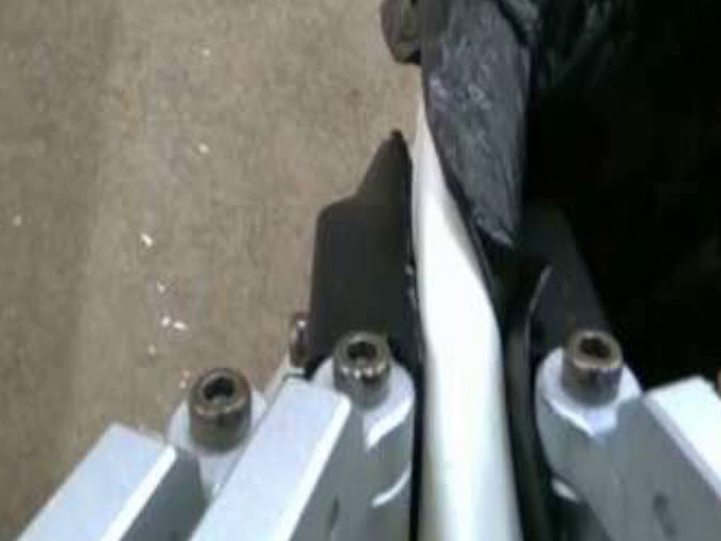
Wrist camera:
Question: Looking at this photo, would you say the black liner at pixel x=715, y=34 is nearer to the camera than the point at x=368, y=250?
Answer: no

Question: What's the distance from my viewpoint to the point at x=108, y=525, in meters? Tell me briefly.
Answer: The depth of the point at x=108, y=525 is 0.073 m.

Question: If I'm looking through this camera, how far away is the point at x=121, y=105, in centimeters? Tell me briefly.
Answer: The point at x=121, y=105 sits 53.7 cm from the camera.

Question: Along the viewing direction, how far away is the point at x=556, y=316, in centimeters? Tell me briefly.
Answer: The z-distance from the camera to the point at x=556, y=316 is 10.1 cm.

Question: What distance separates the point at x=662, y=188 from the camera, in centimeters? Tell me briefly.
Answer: Seen from the camera, the point at x=662, y=188 lies at a depth of 19.8 cm.

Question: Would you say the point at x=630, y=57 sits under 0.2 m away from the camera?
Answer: yes

